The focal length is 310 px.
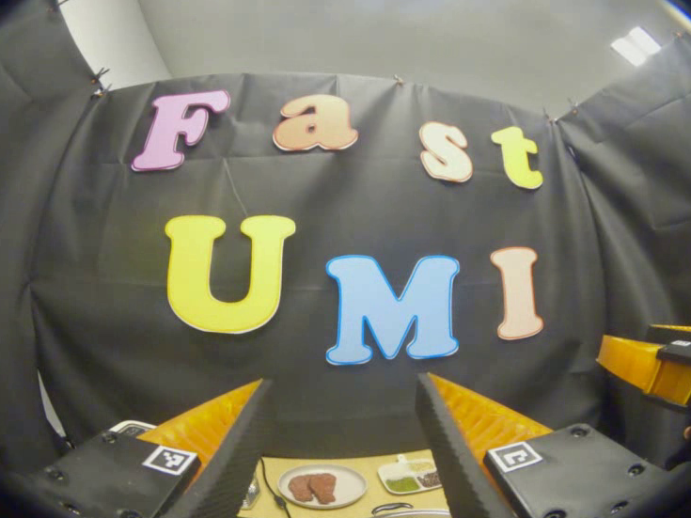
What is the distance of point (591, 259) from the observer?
81.2cm

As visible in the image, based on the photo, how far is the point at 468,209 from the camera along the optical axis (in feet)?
2.81

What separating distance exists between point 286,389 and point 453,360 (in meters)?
0.46

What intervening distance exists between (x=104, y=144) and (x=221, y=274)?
693mm

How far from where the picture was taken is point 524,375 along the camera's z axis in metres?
0.76

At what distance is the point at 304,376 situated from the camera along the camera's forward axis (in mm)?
703

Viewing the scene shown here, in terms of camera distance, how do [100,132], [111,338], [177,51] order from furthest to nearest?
[177,51], [100,132], [111,338]

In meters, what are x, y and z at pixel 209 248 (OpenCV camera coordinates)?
(-0.355, -0.028, 0.720)

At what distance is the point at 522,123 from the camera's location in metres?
1.01

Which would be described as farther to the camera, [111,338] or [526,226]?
[526,226]

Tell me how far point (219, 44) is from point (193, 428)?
8.869 feet

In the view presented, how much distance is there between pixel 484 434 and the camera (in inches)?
3.39

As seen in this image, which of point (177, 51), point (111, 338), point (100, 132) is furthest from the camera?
point (177, 51)

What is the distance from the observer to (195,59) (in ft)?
5.70

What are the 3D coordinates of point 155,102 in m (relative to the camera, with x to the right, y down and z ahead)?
(-0.680, -0.629, 0.763)

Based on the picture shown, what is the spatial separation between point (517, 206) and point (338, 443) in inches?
39.96

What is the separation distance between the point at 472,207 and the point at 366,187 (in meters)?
0.34

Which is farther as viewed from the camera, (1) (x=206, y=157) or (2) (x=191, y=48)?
(2) (x=191, y=48)

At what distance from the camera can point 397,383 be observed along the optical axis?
72.6 cm

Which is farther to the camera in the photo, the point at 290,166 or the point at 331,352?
the point at 290,166

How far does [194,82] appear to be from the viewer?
825mm

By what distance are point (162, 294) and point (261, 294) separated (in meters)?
0.27

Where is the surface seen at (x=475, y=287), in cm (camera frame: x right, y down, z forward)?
(37.3, 9.4, 79.8)
